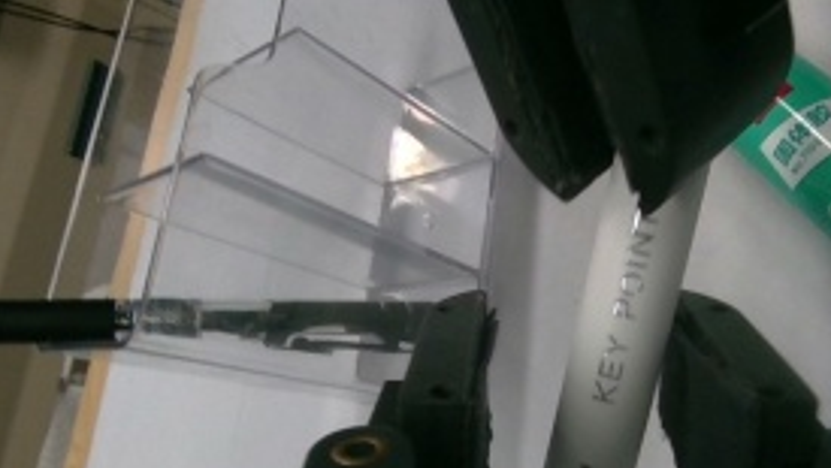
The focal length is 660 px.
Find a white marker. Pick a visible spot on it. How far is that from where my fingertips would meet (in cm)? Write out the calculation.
Where the fingertips would meet: pixel (564, 351), depth ~ 11.4 cm
White marker: pixel (642, 240), depth ~ 8.7 cm
Forward = object depth - fingertip depth = 8.7 - 11.4 = -2.7 cm
Right of the fingertips ~ 0.8 cm
Down from the fingertips ~ -1.7 cm
Straight-line distance = sqrt(forward**2 + right**2 + down**2) = sqrt((-2.7)**2 + 0.8**2 + (-1.7)**2) = 3.3 cm
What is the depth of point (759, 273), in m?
0.158
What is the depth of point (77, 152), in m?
1.364
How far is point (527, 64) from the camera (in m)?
0.077
